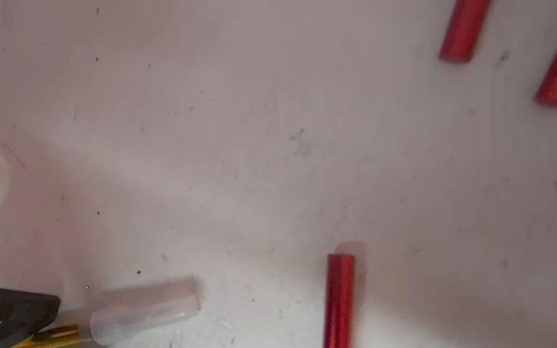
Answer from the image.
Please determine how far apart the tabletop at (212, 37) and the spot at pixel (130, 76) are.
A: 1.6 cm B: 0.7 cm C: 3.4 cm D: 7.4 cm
C
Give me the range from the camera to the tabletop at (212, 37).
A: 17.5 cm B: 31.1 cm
A
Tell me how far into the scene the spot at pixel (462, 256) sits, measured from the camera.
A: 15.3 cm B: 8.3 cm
A
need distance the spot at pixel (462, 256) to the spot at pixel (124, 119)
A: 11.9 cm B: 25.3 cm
A
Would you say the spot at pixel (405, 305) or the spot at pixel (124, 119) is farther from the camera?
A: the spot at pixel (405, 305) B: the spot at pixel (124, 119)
B
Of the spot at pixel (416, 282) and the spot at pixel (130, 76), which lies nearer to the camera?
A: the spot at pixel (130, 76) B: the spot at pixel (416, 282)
B
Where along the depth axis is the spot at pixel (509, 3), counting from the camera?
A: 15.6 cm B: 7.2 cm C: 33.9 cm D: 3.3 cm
A
